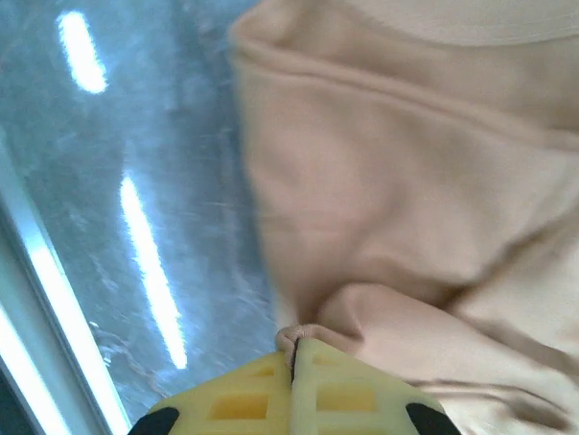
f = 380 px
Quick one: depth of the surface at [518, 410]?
0.131 m

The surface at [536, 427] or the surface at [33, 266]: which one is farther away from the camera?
the surface at [536, 427]

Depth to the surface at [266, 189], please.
0.100 m

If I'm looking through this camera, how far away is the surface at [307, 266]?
0.109 m

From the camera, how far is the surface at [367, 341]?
0.110 m

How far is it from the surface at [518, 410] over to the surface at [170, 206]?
0.137 m

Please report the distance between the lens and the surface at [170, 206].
0.107 m

